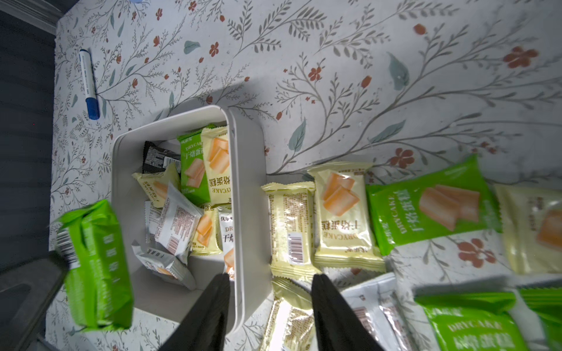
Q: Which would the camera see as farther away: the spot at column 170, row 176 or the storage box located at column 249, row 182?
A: the spot at column 170, row 176
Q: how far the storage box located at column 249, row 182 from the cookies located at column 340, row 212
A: 3.3 inches
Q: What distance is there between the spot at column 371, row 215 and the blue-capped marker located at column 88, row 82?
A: 21.1 inches
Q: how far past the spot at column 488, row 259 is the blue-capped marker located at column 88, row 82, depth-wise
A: 10.0 inches
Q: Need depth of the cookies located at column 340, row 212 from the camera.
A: 6.5 inches
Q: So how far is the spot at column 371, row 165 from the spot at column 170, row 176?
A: 8.8 inches
